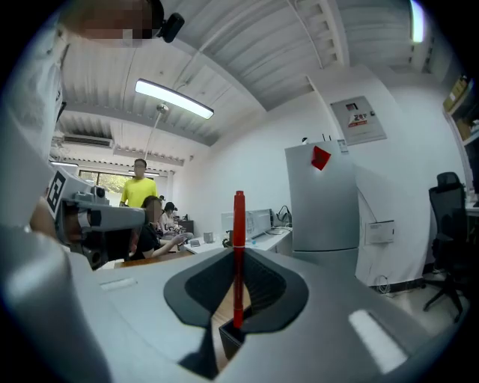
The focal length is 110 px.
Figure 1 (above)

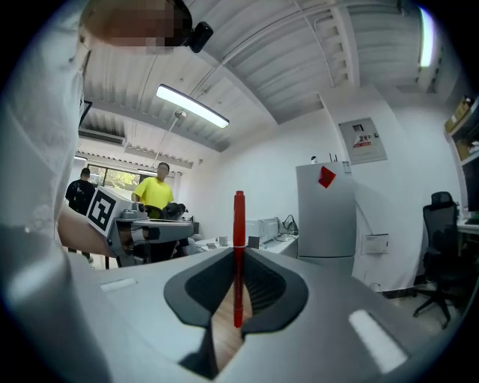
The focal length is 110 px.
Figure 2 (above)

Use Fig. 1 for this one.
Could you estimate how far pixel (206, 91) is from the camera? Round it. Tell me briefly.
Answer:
I'd say 146 centimetres.
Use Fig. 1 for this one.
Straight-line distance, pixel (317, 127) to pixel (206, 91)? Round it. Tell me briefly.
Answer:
roughly 178 centimetres
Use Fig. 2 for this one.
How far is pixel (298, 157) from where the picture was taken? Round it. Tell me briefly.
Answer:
Depth: 164 centimetres.
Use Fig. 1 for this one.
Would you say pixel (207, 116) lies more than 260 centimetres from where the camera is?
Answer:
No.
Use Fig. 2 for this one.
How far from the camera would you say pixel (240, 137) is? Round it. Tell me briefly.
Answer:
That's 258 centimetres.
